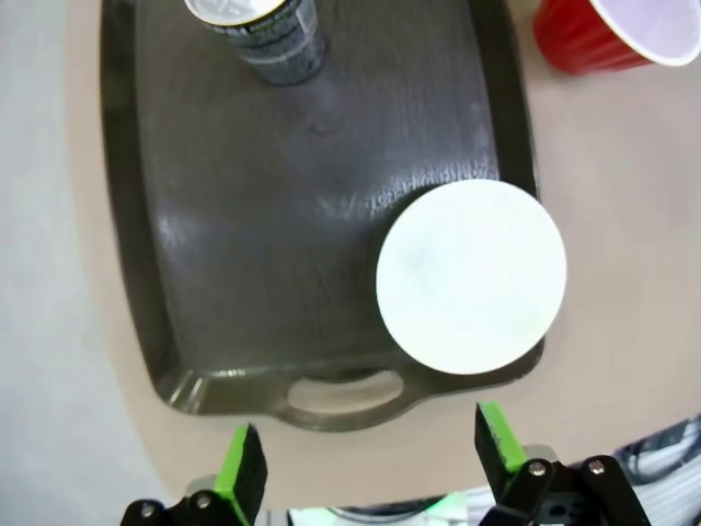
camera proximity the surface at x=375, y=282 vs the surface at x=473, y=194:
The surface at x=473, y=194
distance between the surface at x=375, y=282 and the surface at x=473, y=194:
3.7 in
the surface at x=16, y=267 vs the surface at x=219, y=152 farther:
The surface at x=16, y=267
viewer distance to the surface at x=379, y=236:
10.3 in
